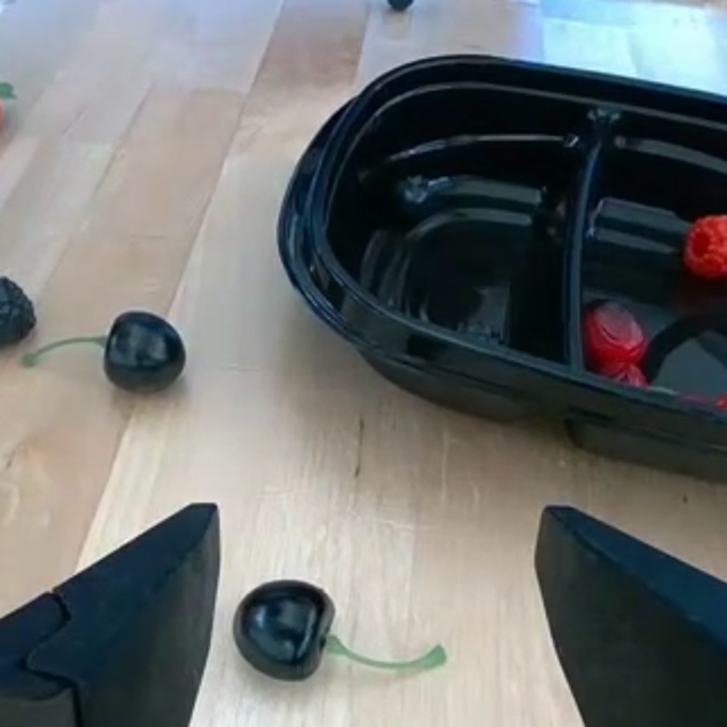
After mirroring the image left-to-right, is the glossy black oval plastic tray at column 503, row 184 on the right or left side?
Left
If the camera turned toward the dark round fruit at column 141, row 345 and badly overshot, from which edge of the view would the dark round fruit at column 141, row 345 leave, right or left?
Right
